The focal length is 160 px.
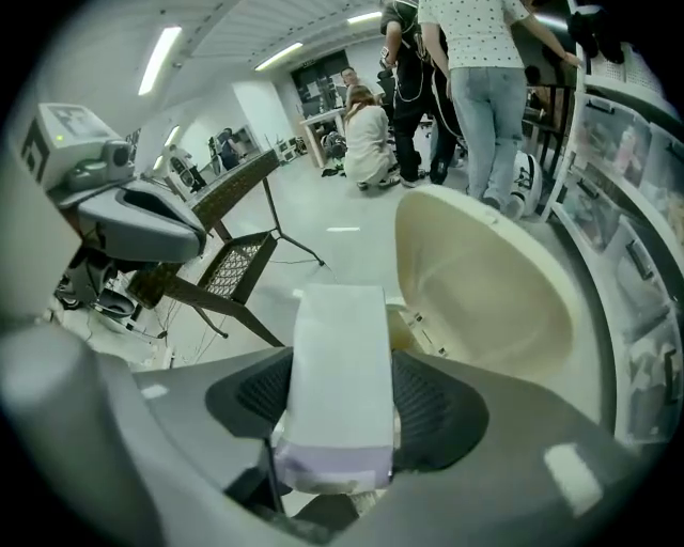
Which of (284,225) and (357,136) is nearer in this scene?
(357,136)

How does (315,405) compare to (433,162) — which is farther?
(433,162)

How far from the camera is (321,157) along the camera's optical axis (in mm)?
2261

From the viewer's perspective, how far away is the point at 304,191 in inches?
70.95

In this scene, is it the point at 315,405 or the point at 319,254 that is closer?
the point at 315,405

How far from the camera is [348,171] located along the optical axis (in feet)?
3.94

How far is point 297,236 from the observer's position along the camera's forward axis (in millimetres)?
1225

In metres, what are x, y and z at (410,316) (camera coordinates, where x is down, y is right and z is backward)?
(0.084, 0.119, -0.268)

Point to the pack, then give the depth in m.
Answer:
(336, 363), 0.082 m

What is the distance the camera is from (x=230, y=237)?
2.583 feet

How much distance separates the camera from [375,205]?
121.0 cm

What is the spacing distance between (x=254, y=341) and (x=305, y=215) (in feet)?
3.63

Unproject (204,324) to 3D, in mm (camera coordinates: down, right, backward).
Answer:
(398, -1015, -918)

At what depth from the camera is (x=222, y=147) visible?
2509mm

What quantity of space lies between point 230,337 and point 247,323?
527mm

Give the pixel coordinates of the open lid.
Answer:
[498, 287]

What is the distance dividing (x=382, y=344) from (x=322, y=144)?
10.634ft

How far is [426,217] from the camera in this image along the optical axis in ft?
0.41

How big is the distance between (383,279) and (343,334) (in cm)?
72.0
